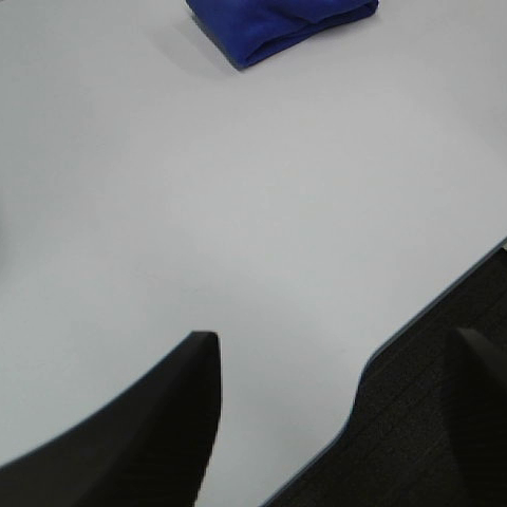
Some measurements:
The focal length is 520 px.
Vertically, in the gripper's view, how far is the blue cloth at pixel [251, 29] from the jaws' center line in cm? Answer in a sentence.
That's 7.5 cm up, gripper frame.

I'm aiming for the blue cloth: left or right from here? Tell me briefly.
Going by the photo, left.

How far forward, along the gripper's axis, is the blue cloth from the tips of the jaws in cm? Tell me briefly.
Still 43.8 cm.

